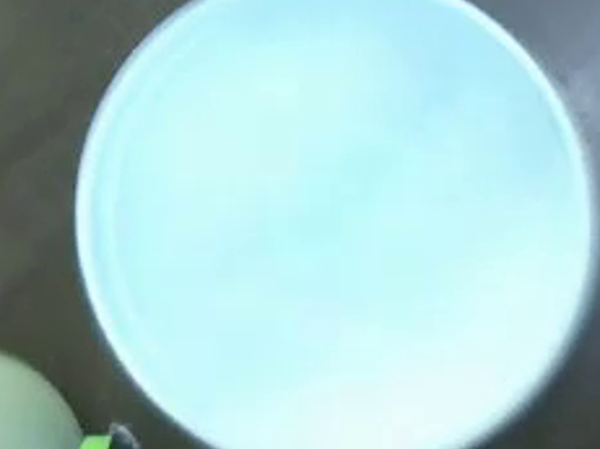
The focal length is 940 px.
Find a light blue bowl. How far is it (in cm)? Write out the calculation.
Location: (336, 219)
Endpoints: (76, 221), (596, 221)
Size in the image = 596 - 76 = 520 px
Actual size ~ 11.3 cm
Distance from the camera = focal length * actual size / size in the image = 940 * 11.3 / 520 = 20.4 cm
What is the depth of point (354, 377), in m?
0.20
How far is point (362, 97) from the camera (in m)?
0.20
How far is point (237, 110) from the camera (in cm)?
20.6
